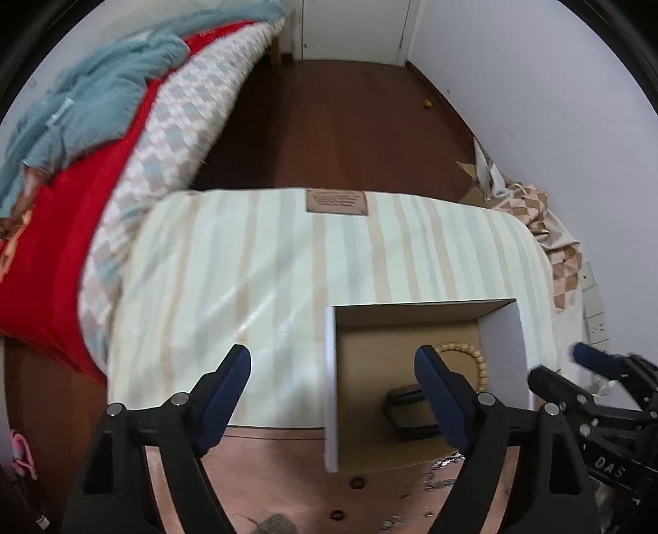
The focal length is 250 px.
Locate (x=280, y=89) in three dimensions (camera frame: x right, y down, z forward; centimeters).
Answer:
(-30.9, -115.4, 119.8)

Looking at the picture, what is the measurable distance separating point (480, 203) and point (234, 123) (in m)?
1.156

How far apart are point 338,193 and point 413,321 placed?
177 millimetres

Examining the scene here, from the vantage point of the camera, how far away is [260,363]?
220 millimetres

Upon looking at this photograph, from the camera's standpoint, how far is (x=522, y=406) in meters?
0.158

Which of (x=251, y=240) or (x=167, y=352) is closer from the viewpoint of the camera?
(x=167, y=352)

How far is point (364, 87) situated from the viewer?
1266mm

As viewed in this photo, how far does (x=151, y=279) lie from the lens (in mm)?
240

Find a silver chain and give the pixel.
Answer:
(442, 468)

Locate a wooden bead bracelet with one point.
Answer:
(475, 356)

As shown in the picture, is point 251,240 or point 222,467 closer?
point 222,467

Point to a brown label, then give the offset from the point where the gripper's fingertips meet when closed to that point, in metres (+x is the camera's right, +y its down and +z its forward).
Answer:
(336,202), offset (0.007, -0.126, 0.164)

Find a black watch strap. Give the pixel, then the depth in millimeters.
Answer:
(411,415), 208 millimeters

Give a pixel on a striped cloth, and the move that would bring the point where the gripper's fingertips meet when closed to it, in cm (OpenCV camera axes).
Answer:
[267, 263], offset (-6.6, -5.1, 12.8)

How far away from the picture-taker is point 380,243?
0.278m

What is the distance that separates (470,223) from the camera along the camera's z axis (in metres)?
0.300

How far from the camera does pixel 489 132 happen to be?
0.900m

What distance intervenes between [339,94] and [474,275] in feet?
4.703

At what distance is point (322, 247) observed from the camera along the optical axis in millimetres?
270

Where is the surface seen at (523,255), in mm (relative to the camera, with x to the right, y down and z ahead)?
(277, -34, 285)

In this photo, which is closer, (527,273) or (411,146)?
(527,273)

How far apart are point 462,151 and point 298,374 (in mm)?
1354
